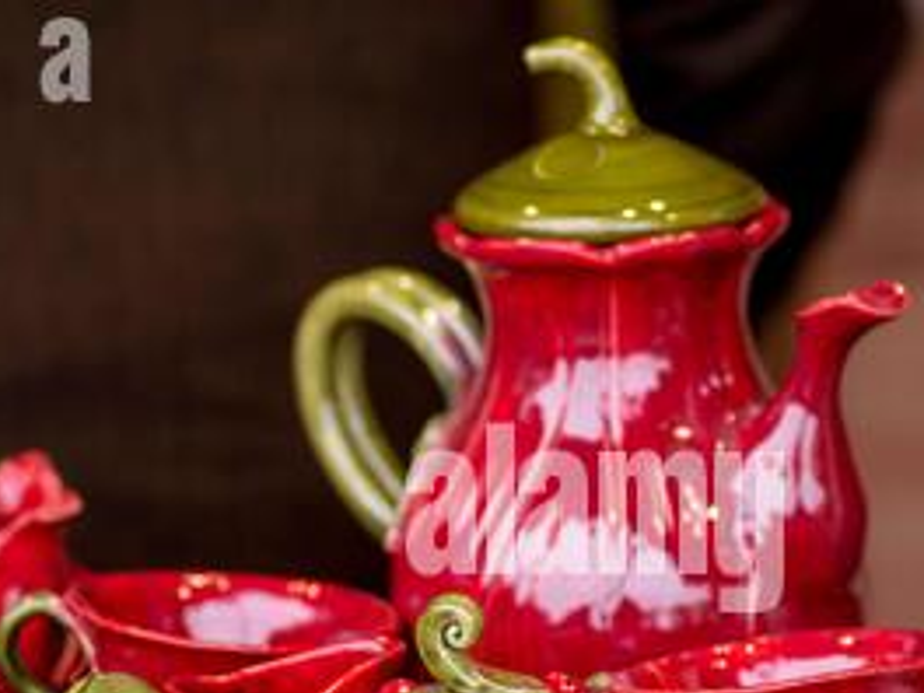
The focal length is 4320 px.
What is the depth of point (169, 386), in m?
1.91
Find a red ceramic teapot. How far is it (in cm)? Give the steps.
Position in the image: (603, 404)
Edges: (533, 47), (715, 635)
Span in pixels = √((715 − 533)² + (635 − 47)²) = 616 px
Actual span ≈ 20.3 cm
Distance from the camera = focal length × actual span ÷ span in pixels = 4320 × 20.3 ÷ 616 = 142.4 cm
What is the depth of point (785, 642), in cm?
137.4
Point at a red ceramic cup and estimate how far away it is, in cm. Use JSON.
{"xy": [187, 624], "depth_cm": 147.5}
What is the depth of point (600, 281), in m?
1.43
